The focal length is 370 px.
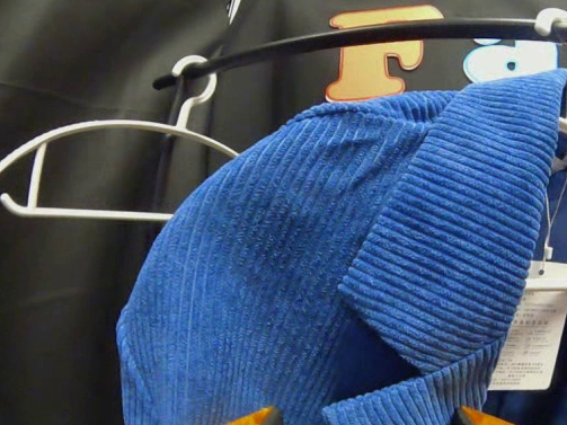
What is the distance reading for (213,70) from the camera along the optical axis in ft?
1.080

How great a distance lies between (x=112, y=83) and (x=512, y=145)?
73.1 cm

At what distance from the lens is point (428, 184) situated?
10.7 centimetres

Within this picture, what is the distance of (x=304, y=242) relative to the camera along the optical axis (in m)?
0.114

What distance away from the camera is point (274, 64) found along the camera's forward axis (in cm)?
84.1

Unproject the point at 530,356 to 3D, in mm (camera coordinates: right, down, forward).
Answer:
(147, 100, 165)

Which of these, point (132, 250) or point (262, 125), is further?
point (262, 125)

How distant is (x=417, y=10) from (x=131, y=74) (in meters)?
0.659

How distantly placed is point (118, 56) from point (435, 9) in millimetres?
709

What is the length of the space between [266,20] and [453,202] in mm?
987

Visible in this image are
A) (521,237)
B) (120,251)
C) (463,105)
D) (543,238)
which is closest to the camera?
(521,237)

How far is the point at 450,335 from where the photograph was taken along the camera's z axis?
0.094 meters

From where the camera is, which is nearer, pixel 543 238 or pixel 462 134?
pixel 462 134

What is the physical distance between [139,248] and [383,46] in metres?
0.718

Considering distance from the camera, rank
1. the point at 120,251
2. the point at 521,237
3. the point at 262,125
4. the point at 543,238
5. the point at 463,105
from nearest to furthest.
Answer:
the point at 521,237 → the point at 463,105 → the point at 543,238 → the point at 120,251 → the point at 262,125

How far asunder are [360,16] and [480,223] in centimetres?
87.1

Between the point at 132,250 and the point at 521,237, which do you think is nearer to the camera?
the point at 521,237

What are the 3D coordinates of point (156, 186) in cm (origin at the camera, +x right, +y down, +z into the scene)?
(-13.1, -3.2, 35.1)

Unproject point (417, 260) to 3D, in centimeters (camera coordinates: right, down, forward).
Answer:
(4.0, 1.7, 10.2)

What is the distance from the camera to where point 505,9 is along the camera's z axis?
60.1 centimetres

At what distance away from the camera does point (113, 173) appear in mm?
650

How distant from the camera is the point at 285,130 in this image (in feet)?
0.399

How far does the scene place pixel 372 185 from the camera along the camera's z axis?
112mm
